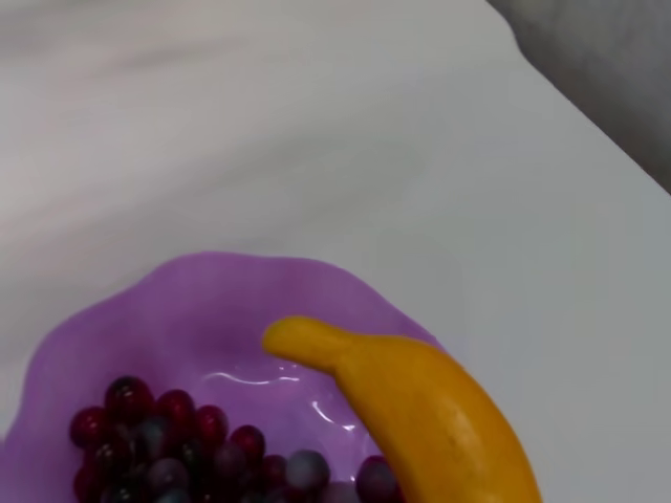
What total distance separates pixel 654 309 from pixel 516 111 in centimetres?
18.6

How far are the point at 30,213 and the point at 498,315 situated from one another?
0.281 metres

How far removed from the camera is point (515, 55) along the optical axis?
558mm

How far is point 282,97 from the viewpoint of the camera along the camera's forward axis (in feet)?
1.496

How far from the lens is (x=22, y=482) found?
0.800ft

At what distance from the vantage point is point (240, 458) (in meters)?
0.291

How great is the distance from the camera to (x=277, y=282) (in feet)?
1.062

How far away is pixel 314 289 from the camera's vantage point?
32.5 centimetres

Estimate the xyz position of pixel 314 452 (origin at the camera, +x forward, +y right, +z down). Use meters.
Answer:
(0.266, -0.012, 0.083)

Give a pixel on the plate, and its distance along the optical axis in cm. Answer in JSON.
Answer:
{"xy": [199, 304], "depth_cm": 31.7}

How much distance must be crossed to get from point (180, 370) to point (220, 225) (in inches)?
3.84

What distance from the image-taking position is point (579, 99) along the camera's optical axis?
58.9 cm

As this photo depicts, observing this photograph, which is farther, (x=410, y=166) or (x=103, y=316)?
(x=410, y=166)

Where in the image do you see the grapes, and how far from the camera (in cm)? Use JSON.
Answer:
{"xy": [157, 435], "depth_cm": 27.0}

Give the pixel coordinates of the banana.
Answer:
(419, 409)

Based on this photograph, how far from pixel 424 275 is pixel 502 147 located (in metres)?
0.145

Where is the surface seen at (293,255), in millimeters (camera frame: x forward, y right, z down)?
(384, -30, 1)

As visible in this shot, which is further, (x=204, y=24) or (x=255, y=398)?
(x=204, y=24)

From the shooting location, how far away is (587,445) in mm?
365

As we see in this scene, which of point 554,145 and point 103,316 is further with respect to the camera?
point 554,145
